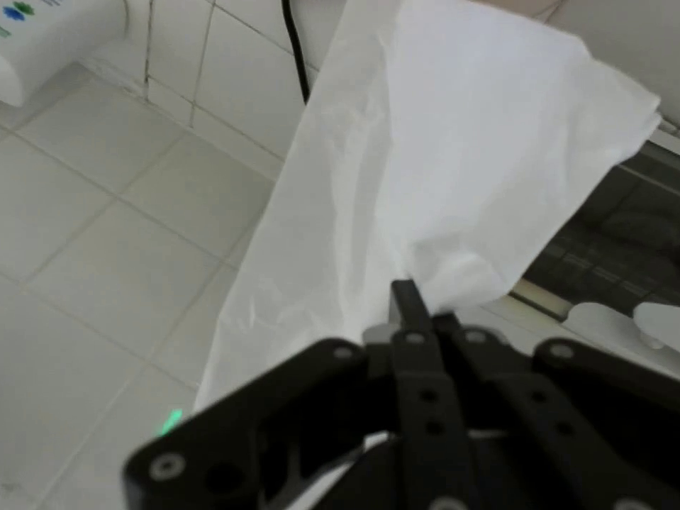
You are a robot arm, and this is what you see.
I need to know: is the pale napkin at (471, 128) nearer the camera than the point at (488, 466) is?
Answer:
No.
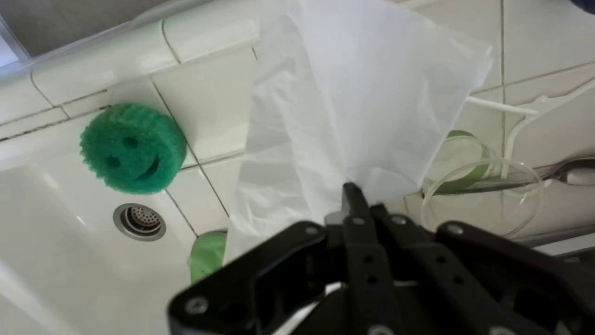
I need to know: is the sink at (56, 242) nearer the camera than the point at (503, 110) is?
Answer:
No.
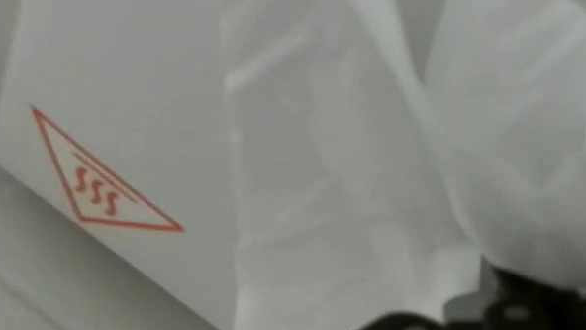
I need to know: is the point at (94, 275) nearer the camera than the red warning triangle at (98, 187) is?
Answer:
No.
